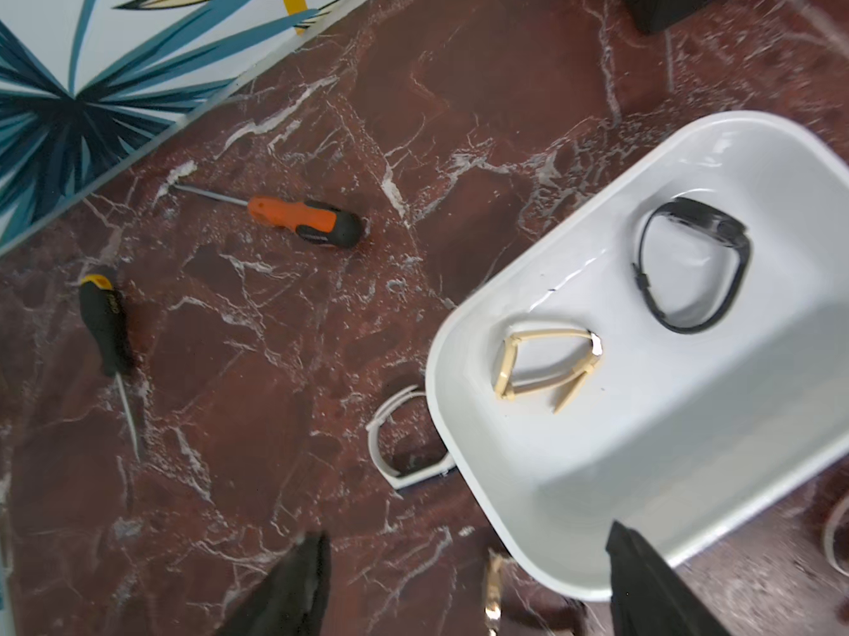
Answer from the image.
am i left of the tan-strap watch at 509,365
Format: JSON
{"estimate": true}
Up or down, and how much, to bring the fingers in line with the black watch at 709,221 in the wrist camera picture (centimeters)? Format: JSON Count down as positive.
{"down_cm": -2.0}
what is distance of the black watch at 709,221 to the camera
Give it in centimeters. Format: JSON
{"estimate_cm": 24.2}
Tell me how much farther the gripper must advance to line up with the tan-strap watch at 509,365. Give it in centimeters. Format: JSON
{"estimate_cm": 16.9}
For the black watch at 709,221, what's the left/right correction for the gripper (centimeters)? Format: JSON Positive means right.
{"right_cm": 13.8}
